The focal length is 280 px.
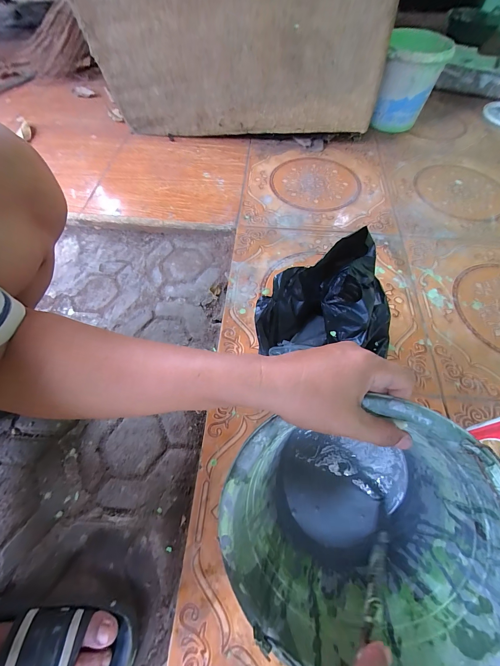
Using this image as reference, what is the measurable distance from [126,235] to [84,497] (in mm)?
585

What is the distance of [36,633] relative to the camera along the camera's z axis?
31.7 centimetres

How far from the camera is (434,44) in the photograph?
2.721ft

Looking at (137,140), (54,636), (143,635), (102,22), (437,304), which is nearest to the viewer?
(54,636)

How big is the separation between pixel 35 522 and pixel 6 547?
4.2 cm

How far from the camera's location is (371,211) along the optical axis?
2.374 ft

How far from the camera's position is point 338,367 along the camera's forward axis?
0.719 feet

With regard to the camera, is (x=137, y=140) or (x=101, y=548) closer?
(x=101, y=548)

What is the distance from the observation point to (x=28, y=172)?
0.25 metres

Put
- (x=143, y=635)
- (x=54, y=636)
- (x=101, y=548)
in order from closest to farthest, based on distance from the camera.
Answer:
(x=54, y=636), (x=143, y=635), (x=101, y=548)

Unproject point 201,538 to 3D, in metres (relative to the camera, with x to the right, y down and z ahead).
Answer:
(-0.067, 0.282, 0.385)

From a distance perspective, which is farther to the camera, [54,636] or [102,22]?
[102,22]

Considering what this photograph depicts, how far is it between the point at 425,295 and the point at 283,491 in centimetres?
48.8

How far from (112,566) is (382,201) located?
93.6cm

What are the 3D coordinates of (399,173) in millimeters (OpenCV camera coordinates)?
(438, -467, 821)

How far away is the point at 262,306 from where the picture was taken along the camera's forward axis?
1.380 ft

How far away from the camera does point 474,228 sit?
0.69 metres

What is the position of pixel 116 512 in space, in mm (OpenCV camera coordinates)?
(-200, 270, 422)

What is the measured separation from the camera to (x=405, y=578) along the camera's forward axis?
29.7 centimetres

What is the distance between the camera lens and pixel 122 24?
684mm

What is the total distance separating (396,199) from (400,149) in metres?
0.30

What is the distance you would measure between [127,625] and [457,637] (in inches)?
13.87

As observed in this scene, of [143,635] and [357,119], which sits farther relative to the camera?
[357,119]
